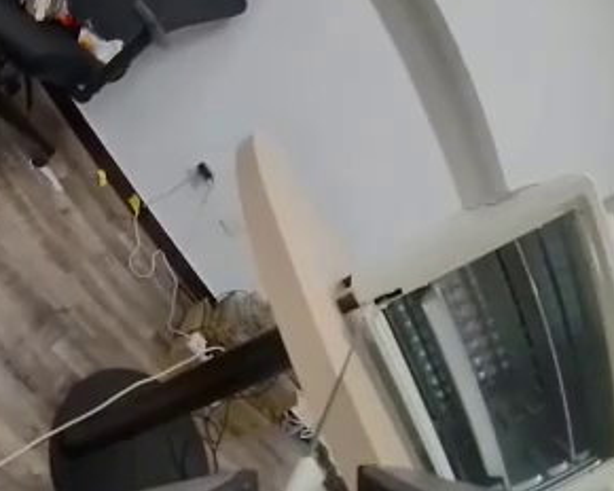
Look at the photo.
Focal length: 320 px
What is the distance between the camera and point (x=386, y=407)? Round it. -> 26 cm or so.
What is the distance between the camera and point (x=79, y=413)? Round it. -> 60 cm or so.
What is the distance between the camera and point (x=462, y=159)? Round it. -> 131 cm or so.
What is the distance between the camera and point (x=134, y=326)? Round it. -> 100 cm or so.
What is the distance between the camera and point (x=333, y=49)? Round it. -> 116 cm or so.
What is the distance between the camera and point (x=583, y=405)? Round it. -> 29 cm or so.
